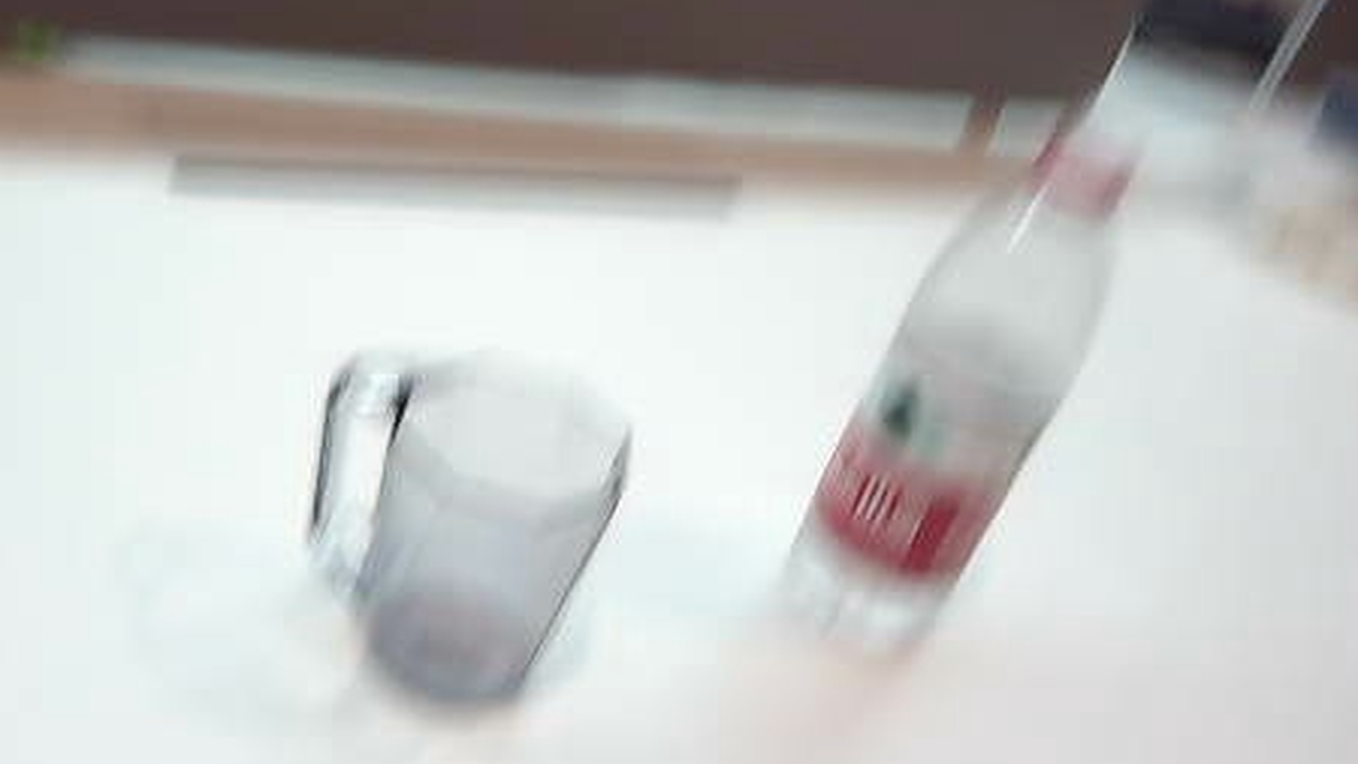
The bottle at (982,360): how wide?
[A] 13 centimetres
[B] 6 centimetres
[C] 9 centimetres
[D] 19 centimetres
[B] 6 centimetres

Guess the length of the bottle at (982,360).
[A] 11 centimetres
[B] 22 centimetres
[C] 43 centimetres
[B] 22 centimetres

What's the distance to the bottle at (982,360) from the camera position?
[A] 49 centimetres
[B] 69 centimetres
[A] 49 centimetres

